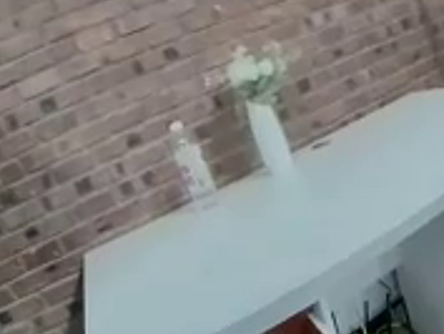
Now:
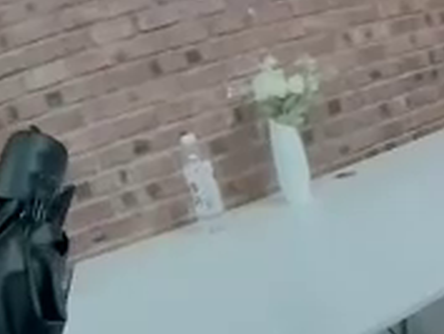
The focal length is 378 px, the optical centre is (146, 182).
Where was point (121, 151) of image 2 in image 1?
[115, 146]
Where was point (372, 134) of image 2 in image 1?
[341, 106]
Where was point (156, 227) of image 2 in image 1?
[154, 211]
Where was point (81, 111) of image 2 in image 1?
[74, 113]
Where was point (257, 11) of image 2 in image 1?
[223, 6]
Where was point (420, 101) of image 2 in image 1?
[382, 72]
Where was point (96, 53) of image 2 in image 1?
[82, 59]
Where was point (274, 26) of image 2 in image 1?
[240, 18]
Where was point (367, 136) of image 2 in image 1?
[337, 109]
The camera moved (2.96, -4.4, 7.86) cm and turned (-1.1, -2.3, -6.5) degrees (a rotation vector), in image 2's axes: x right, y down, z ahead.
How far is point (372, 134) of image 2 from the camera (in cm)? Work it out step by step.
In image 1: (341, 106)
Lens distortion: too large to triangulate
Depth: about 100.7 cm
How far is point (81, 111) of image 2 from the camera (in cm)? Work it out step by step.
In image 1: (74, 113)
Lens distortion: small
Without the rotation = (74, 113) rotated by (1.1, 2.3, 6.5) degrees = (98, 99)
Parallax in x = 98 - 81 = 17 px
Pixels from centre = 98 - 146 = -48 px
Depth = (focal length * move right - pixels from centre * move ahead) / parallax = (378 * 2.96 - (-48) * 7.86) / 17 = (1118.88 - (-377.28)) / 17 = 1496.16 / 17 = 88.0 cm
